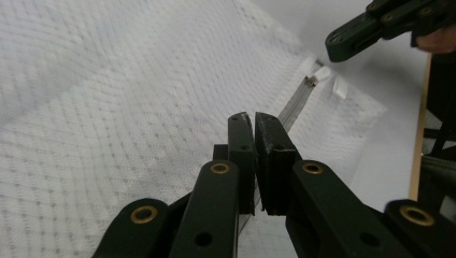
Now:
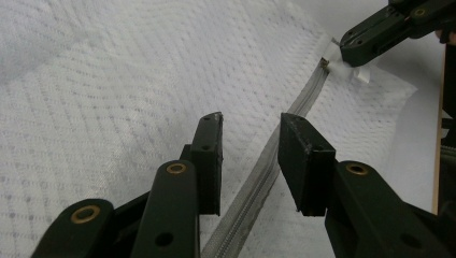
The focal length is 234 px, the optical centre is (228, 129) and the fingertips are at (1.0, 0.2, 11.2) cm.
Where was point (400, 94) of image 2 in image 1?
[373, 112]
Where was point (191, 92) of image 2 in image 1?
[197, 106]
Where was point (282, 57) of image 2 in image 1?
[270, 76]
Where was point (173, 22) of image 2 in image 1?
[180, 46]
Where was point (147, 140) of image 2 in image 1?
[161, 147]
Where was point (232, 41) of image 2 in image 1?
[231, 63]
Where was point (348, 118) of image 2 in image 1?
[328, 131]
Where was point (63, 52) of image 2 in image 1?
[91, 76]
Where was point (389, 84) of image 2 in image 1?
[364, 103]
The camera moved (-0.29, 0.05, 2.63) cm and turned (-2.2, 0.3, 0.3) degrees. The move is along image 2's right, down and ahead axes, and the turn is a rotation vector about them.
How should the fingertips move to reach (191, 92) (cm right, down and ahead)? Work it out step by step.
Same point in image 1: (197, 106)
Lens distortion: small
Corrected for the turn = (197, 106) rotated by (2.2, -0.3, -0.3) degrees = (195, 97)
Disparity in y = 97 - 92 = 5 px, too small to triangulate
Depth by eye ~ 14.1 cm
Right of the camera = (x - centre x) * depth / focal length = (191 - 228) * 14.1 / 234 = -2.2 cm
Down from the camera = (y - centre y) * depth / focal length = (92 - 129) * 14.1 / 234 = -2.2 cm
Offset = (right, down, depth) - fingertips = (-2.2, -2.2, 14.1) - (1.0, 0.2, 11.2) = (-3.2, -2.4, 2.9) cm
Between the fingers? no
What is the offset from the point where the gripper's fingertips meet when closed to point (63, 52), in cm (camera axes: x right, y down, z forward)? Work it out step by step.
Same point in image 1: (91, 76)
Lens distortion: small
Corrected for the turn = (91, 76) rotated by (2.2, -0.3, -0.3) degrees = (88, 67)
Disparity in x = 88 - 63 = 25 px
Pixels from centre = 88 - 228 = -140 px
Depth = (focal length * move right - pixels from centre * move ahead) / disparity = (234 * (-0.29) - (-140) * 2.63) / 25 = (-67.86 - (-368.2)) / 25 = 300.34 / 25 = 12.0 cm
Right of the camera = (x - centre x) * depth / focal length = (63 - 228) * 12.0 / 234 = -8.5 cm
Down from the camera = (y - centre y) * depth / focal length = (52 - 129) * 12.0 / 234 = -3.9 cm
Offset = (right, down, depth) - fingertips = (-8.5, -3.9, 12.0) - (1.0, 0.2, 11.2) = (-9.5, -4.1, 0.8) cm
Between the fingers? no
